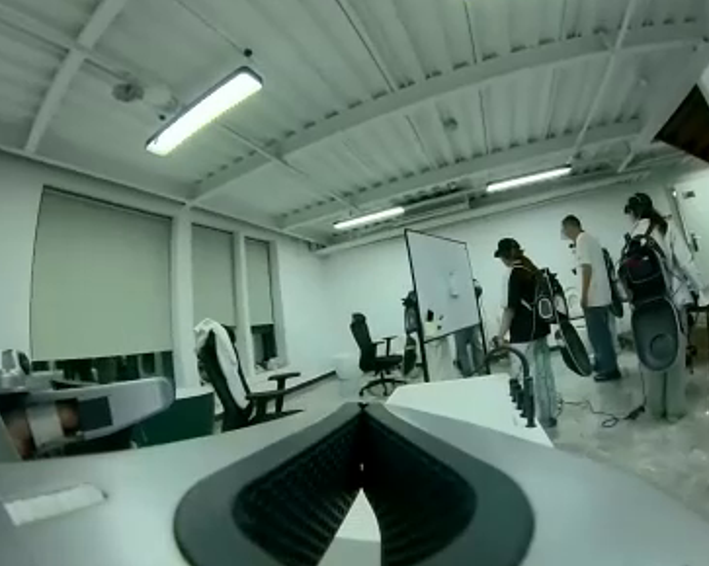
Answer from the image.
[INFO] camera range to the point at (x=346, y=244): 4.67 m
[INFO] camera range to the point at (x=319, y=10): 1.35 m
[INFO] camera range to the point at (x=172, y=242): 3.26 m
